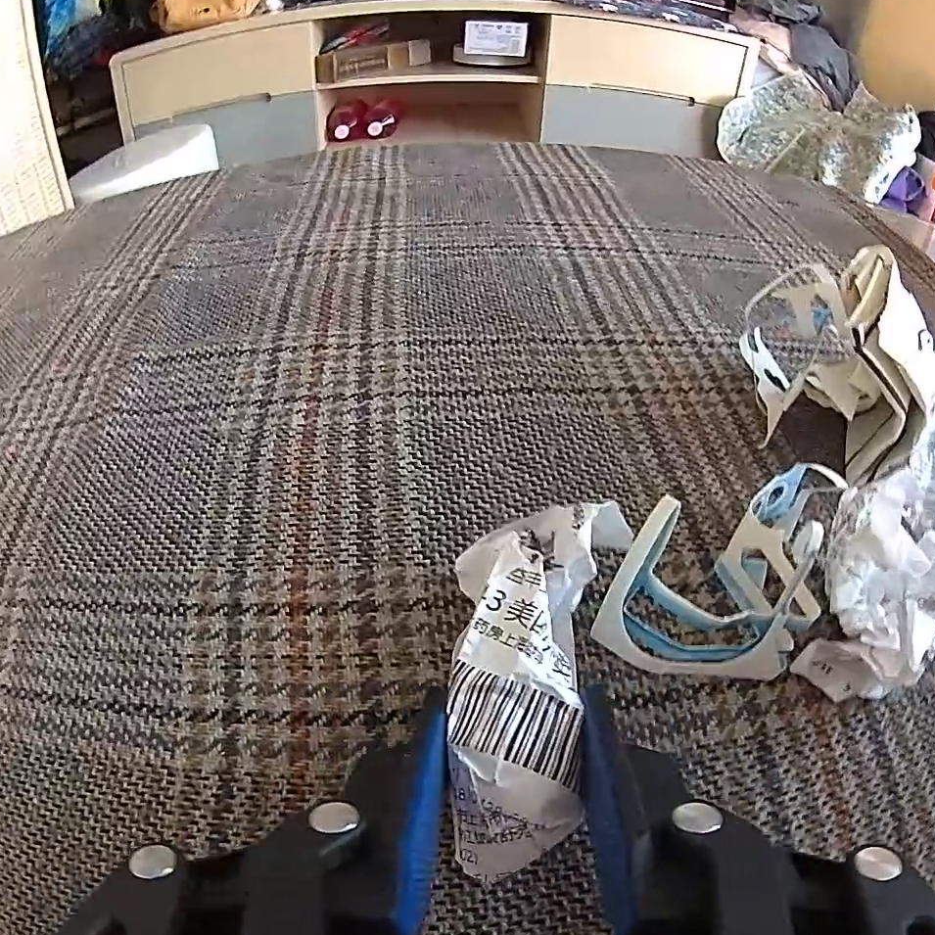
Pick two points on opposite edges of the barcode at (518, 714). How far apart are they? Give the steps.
Physical size ≈ 1.4 cm
Edges: (502, 759), (529, 685)
Apparent size = sqrt((529 - 502)^2 + (759 - 685)^2) = 79 px
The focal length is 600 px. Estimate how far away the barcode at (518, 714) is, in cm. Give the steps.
Depth = focal length * physical size / apparent size = 600 * 1.4 / 79 = 10.6 cm
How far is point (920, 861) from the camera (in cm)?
10.8
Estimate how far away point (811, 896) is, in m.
0.063
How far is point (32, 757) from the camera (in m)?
0.106
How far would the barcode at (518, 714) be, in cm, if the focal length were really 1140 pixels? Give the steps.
Depth = focal length * physical size / apparent size = 1140 * 1.4 / 79 = 20.2 cm
